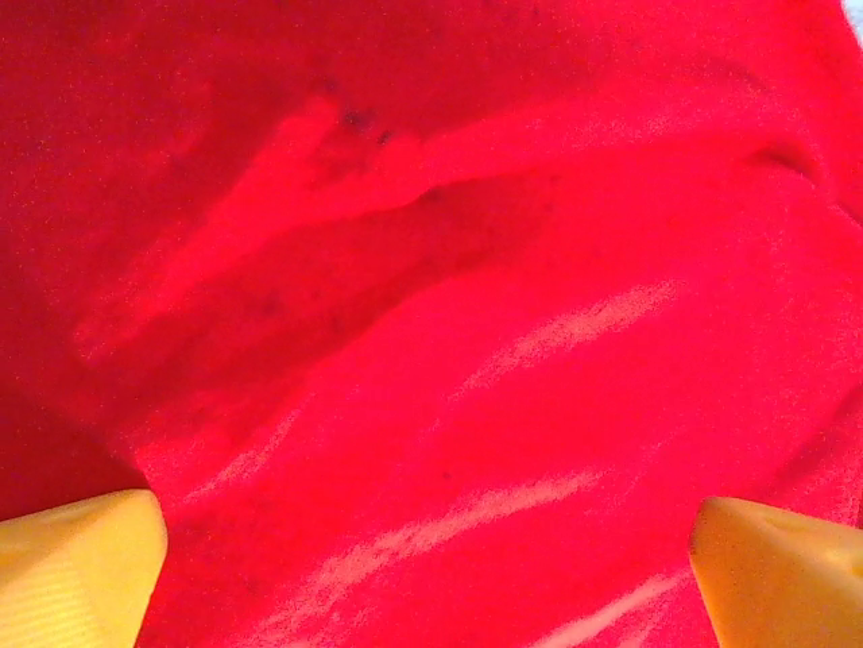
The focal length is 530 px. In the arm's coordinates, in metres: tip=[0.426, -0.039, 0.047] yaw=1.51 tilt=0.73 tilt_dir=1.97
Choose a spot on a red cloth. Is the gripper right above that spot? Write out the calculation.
Red cloth: pixel (429, 293)
Going straight down, the gripper lands at: (344, 469)
Offset right in the image ≈ 0.022 m
Offset up in the image ≈ 0.037 m
Image right, in the arm's axes = (cos(yaw), sin(yaw)) = (cos(1.51), sin(1.51)) = (0.061, 0.998)
Image up, in the arm's axes = (-sin(yaw), cos(yaw)) = (-0.998, 0.061)
Move = offset right * image right + offset up * image up = 0.022 * (0.061, 0.998) + 0.037 * (-0.998, 0.061) = (-0.036, 0.024) m
Goal = tip + move = (0.426, -0.039) + (-0.036, 0.024) = (0.390, -0.015) m
Length of the move = sqrt((-0.036)^2 + 0.024^2) = 0.043 m
Lined up (within 0.02 m)? 0.043 >= 0.02, so no
